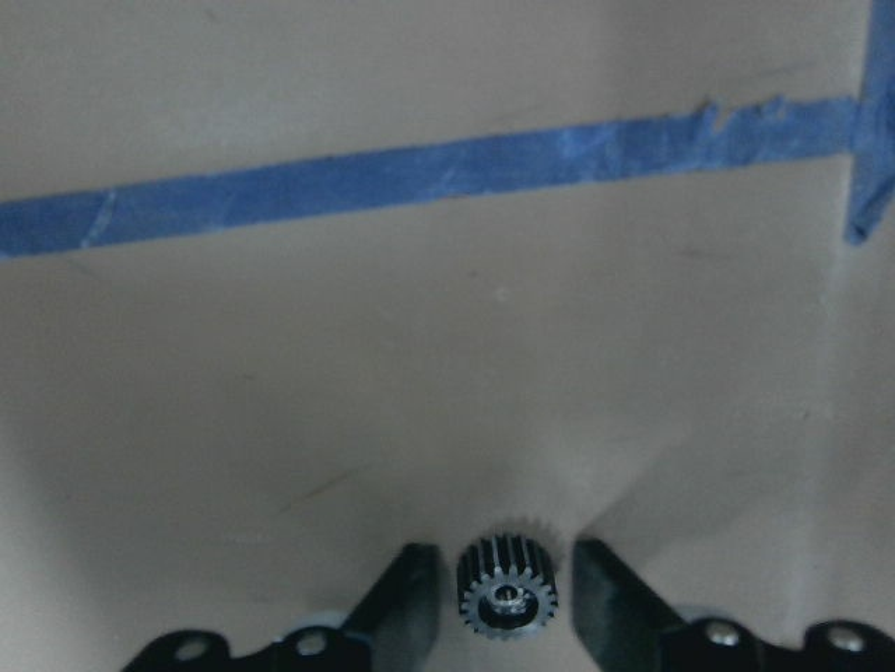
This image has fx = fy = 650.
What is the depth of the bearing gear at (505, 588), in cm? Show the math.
Real size ≈ 2.2 cm
Opposite edges: (498, 535), (513, 637)
Size in the image = √((513 − 498)² + (637 − 535)²) = 103 px
Depth = focal length × real size / size in the image = 650 × 2.2 / 103 = 13.9 cm
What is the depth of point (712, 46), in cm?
10.8
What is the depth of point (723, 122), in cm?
11.3
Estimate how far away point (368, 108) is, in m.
0.11
